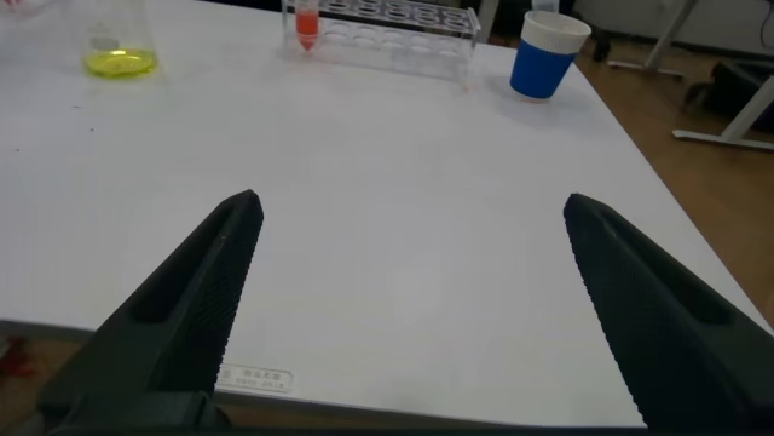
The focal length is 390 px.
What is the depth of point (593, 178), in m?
0.40
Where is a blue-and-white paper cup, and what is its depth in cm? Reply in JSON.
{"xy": [554, 34], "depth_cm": 43.3}
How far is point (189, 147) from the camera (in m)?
0.35
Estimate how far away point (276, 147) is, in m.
0.37
